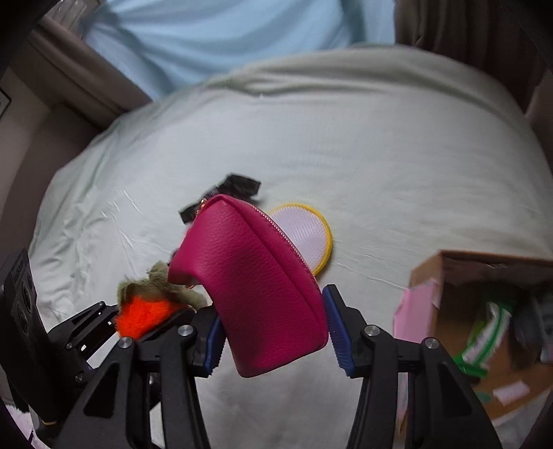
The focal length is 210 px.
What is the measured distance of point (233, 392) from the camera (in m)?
0.24

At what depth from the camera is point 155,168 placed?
1.507ft

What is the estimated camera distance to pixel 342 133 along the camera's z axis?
31.9 centimetres

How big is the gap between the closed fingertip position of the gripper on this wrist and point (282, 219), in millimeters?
173

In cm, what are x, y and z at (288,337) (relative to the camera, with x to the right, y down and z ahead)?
(0.6, 4.8, 9.3)

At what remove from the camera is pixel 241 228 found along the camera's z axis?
0.309 ft

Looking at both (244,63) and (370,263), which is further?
(244,63)

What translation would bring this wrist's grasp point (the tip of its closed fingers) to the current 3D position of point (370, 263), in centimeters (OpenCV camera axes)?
(11.7, -0.2, 11.8)

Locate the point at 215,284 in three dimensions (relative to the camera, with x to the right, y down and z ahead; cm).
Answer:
(-2.7, 2.1, 8.7)

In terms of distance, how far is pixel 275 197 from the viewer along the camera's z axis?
320mm

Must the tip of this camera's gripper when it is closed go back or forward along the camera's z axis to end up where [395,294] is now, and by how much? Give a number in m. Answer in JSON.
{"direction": "forward", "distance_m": 0.096}

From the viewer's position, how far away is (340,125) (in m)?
0.33

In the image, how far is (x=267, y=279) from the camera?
92 mm

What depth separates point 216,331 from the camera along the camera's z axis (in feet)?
0.26

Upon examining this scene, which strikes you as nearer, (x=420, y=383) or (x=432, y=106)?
(x=420, y=383)

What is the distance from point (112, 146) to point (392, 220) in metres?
1.05

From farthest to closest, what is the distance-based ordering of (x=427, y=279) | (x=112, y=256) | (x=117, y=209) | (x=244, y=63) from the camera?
(x=244, y=63) → (x=117, y=209) → (x=112, y=256) → (x=427, y=279)

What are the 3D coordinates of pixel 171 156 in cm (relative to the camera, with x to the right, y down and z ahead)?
(-26.0, -19.7, 45.1)

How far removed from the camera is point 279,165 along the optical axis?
33.7 centimetres

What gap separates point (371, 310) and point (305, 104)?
38.6cm

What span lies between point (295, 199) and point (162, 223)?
26.9cm

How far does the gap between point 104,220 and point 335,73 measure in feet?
2.41

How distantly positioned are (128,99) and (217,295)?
1.19m

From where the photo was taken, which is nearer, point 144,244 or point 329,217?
point 329,217

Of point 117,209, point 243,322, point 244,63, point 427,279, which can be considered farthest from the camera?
point 244,63

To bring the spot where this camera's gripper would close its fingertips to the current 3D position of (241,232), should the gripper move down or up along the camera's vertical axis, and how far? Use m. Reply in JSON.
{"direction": "up", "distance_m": 0.038}

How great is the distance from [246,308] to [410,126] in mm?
385
